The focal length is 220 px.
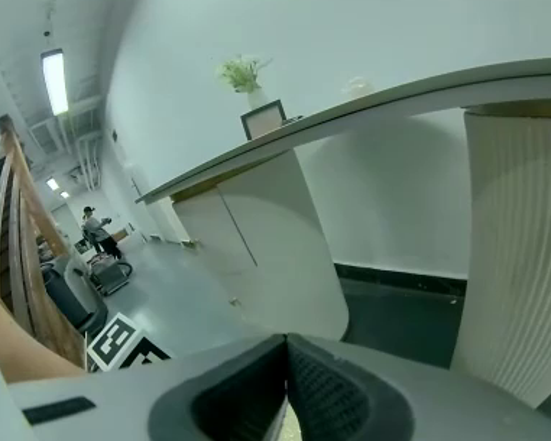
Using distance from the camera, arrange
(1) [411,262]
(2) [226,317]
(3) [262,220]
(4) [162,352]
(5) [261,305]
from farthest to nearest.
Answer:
(2) [226,317]
(1) [411,262]
(5) [261,305]
(3) [262,220]
(4) [162,352]

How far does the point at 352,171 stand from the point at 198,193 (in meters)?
0.551

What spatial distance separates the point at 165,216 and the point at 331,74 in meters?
2.592

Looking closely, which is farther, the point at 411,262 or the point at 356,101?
the point at 411,262

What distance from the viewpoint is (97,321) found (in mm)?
1462

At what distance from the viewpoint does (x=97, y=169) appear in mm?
4431

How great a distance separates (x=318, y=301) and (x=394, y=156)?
1.732 feet

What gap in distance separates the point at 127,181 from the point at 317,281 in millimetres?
3675

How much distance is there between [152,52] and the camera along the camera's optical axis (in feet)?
3.921

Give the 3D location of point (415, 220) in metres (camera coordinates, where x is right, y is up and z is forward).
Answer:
(0.496, 0.005, 0.688)

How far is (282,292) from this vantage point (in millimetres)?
588

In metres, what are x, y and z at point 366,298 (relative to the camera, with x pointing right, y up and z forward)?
(0.403, -0.345, 0.883)

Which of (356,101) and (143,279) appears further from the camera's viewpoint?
(143,279)

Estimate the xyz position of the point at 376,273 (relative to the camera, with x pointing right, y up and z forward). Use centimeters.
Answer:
(45.7, -24.0, 90.7)

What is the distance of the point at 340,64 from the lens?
23.64 inches

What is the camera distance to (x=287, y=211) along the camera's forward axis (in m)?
0.544

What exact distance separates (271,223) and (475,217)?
0.413 meters

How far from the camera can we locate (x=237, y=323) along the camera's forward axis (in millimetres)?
1108

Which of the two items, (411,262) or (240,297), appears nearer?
(240,297)

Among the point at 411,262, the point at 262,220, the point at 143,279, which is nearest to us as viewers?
the point at 262,220

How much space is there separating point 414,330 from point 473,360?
0.384 metres

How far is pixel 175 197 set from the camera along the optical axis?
0.520m

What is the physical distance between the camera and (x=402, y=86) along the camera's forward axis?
0.438ft
